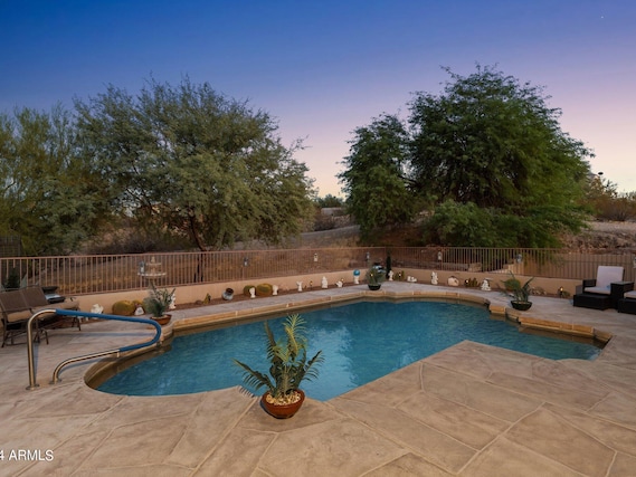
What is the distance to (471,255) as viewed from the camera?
49.2ft

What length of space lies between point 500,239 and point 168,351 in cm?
1614

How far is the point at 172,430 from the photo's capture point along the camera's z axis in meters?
3.35

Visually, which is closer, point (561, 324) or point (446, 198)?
point (561, 324)

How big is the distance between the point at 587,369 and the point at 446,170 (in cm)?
1807

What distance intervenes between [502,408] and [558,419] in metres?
0.53

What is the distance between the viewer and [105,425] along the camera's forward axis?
3526 mm

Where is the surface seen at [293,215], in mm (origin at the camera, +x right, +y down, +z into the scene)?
(-1108, -1083, 15517)

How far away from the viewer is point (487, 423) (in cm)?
341

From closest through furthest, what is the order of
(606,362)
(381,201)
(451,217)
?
(606,362), (451,217), (381,201)

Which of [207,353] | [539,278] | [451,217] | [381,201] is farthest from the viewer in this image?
[381,201]

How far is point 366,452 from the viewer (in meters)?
2.93

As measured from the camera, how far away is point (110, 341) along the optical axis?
6.74 metres

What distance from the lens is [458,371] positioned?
16.2 feet

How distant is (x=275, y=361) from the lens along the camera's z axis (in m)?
3.61

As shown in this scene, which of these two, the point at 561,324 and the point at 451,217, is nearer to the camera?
the point at 561,324

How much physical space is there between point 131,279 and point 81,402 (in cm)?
713

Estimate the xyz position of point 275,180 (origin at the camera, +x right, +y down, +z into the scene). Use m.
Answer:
(-1.88, -2.61, 15.18)

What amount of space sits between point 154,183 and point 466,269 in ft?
43.9

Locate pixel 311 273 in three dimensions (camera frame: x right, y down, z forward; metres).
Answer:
(-0.26, 1.45, 14.16)

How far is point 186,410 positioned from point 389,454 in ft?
7.46

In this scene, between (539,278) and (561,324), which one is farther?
(539,278)

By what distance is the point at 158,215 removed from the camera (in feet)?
47.3
